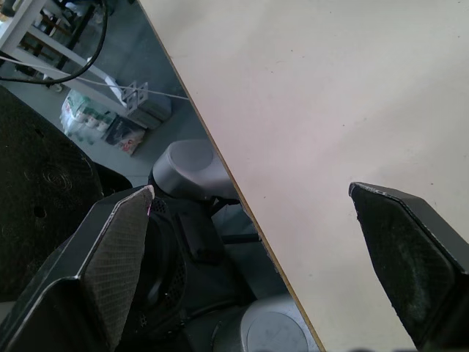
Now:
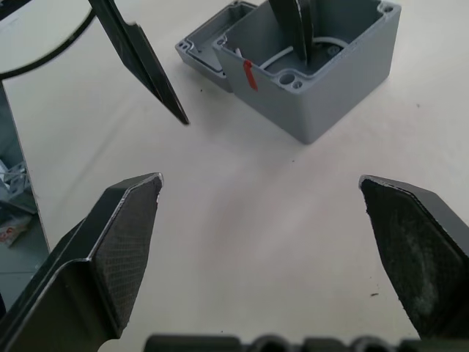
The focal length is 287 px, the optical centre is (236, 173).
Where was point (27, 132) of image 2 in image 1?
[154, 17]
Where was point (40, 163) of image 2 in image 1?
[170, 39]
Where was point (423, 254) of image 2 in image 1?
on the gripper
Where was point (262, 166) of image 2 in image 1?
out of view
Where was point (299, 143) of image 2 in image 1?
out of view
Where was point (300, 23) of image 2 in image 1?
out of view
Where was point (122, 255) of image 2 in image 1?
on the gripper
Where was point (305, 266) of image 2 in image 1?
[439, 69]
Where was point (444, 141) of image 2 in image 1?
out of view
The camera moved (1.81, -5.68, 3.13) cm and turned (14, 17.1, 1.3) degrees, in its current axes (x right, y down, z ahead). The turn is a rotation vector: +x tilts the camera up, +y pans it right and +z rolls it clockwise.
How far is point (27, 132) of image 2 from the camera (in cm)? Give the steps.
In image 1: (154, 17)
Lens distortion: too large to triangulate
Depth by eye ≈ 29.6 cm
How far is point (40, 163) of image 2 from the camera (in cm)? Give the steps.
In image 1: (170, 39)
Lens distortion: small
With the camera's turn undone = (170, 39) rotated by (-14, -17.1, -1.3) degrees = (77, 109)
Parallax in y = 109 - 163 = -54 px
Pixels from centre = 109 - 173 = -64 px
Depth = (focal length × move down - pixels from centre × move ahead) / parallax = (287 × (-5.68) - (-64) × 3.13) / (-54) = (-1630.16 - (-200.32)) / (-54) = -1429.84 / (-54) = 26.5 cm
